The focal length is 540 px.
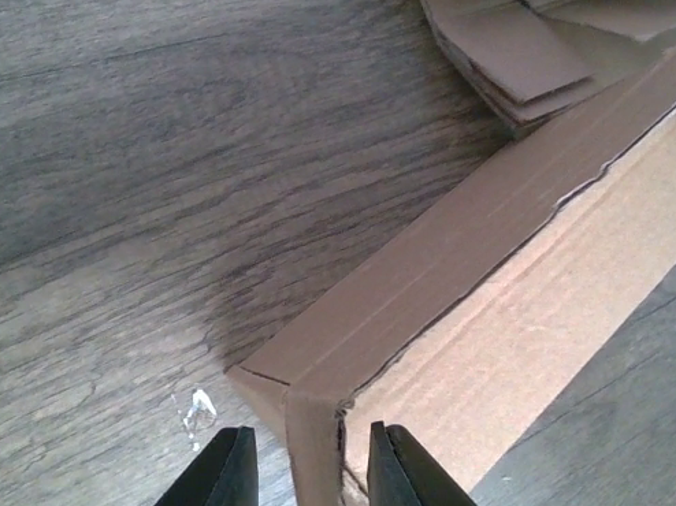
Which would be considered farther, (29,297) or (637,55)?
(637,55)

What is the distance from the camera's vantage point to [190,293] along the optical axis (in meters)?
0.211

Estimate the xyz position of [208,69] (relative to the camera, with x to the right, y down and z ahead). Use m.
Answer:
(-0.055, -0.078, 0.225)

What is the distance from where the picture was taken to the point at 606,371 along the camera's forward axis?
0.277 metres

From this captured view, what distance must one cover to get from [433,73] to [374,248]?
0.305 ft

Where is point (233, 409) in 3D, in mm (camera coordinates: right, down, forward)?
(-42, 62, 211)

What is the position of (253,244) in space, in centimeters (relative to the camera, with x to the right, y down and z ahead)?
(-3.5, -0.4, 22.2)

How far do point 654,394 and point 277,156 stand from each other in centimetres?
23.1

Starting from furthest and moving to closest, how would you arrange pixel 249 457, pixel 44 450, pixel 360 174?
1. pixel 360 174
2. pixel 44 450
3. pixel 249 457

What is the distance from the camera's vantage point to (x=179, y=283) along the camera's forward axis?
0.210 meters

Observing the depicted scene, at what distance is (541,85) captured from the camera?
0.806 feet

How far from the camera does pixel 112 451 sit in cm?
19.3

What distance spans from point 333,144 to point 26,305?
0.460 ft

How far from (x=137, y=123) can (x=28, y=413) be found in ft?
0.384

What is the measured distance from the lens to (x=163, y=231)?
210 millimetres

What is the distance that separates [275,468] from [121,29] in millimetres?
189

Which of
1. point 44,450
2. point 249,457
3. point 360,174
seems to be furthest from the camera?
point 360,174

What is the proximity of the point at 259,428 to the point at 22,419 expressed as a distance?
8.7 centimetres

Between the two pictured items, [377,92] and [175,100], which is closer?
[175,100]

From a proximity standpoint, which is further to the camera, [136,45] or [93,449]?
[136,45]

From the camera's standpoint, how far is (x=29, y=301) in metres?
0.190

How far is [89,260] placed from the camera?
0.199m

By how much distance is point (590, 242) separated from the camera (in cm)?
16.4
